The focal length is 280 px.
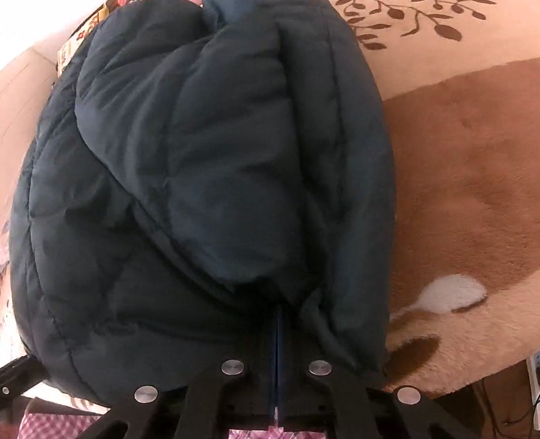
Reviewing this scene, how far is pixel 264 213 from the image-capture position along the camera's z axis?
9.2 cm

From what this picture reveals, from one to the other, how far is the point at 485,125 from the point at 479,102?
21 mm

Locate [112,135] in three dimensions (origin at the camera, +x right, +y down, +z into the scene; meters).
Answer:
(-0.068, -0.038, 0.105)

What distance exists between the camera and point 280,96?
10.1 cm

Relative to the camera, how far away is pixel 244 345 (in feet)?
0.276

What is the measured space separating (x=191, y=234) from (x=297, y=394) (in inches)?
2.45

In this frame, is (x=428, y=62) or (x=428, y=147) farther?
(x=428, y=62)

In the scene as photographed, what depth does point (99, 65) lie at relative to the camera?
12.1 cm

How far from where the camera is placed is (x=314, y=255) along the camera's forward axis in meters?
0.096

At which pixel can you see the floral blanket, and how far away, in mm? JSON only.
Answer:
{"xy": [510, 184], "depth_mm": 102}

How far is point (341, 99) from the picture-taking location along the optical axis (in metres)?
0.101

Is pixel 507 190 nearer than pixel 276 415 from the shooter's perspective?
No

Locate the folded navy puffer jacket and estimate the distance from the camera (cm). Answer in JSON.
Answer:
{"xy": [200, 184], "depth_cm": 9.4}

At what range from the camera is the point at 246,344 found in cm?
8.5

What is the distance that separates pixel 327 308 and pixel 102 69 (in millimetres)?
163

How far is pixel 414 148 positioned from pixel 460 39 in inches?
5.34

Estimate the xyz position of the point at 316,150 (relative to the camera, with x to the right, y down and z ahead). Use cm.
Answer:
(1.7, -2.6, 10.1)

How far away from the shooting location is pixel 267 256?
91mm

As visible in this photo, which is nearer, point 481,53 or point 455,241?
point 455,241
